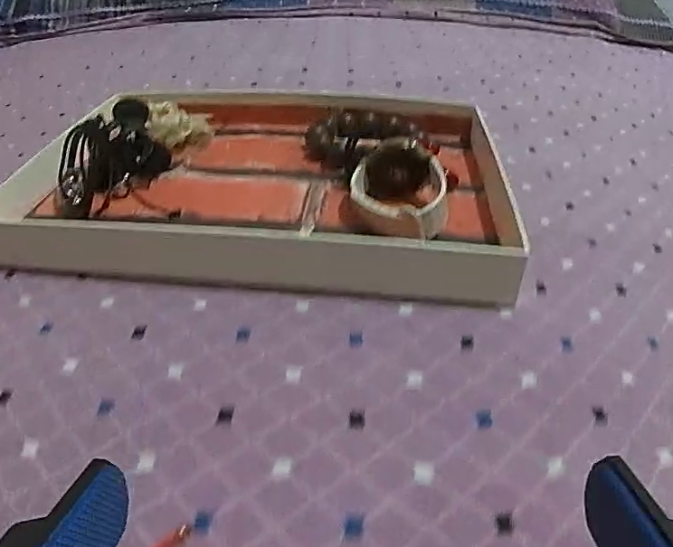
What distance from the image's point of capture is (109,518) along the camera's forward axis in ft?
0.324

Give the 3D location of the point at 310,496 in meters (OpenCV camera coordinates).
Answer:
(-0.010, 0.080, 0.191)

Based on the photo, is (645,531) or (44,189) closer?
(645,531)

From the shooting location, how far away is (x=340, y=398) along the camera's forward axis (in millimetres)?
232

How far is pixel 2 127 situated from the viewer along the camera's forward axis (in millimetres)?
541

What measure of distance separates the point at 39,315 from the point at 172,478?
13.8cm

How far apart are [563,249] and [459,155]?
0.144 metres

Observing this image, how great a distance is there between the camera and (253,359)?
0.824 feet

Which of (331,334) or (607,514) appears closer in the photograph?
(607,514)

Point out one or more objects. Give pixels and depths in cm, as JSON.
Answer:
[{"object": "purple diamond-patterned bedspread", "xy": [623, 411], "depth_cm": 22.4}, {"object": "tray", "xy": [251, 266], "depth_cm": 28.9}]

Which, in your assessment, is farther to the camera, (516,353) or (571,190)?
(571,190)

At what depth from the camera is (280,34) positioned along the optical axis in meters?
0.837

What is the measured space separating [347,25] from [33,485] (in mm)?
903

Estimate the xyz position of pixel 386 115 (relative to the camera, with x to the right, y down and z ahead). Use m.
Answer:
(0.043, -0.139, 0.474)

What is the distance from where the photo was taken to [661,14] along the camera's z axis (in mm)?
1042

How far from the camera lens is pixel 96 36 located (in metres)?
0.930

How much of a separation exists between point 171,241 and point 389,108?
26.4 cm

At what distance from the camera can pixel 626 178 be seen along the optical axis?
44.0 centimetres
